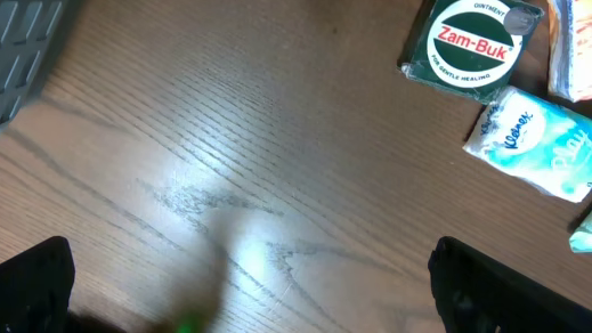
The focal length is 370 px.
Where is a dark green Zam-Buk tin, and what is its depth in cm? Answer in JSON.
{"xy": [477, 24], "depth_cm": 22.7}
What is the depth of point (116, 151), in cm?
31.0
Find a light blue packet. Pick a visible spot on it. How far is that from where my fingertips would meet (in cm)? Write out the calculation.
Where the fingertips would meet: at (243, 259), depth ≈ 9.5 cm
Light blue packet: at (537, 140), depth ≈ 23.4 cm
Forward = object depth - fingertip depth = 23.4 - 9.5 = 13.9 cm
Right of the fingertips ≈ 18.6 cm
Down from the fingertips ≈ -2.6 cm
Straight-line distance = √(forward² + right² + down²) = √(13.9² + 18.6² + (-2.6)²) = 23.4 cm
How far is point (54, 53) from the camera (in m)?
0.295
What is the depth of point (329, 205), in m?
0.296
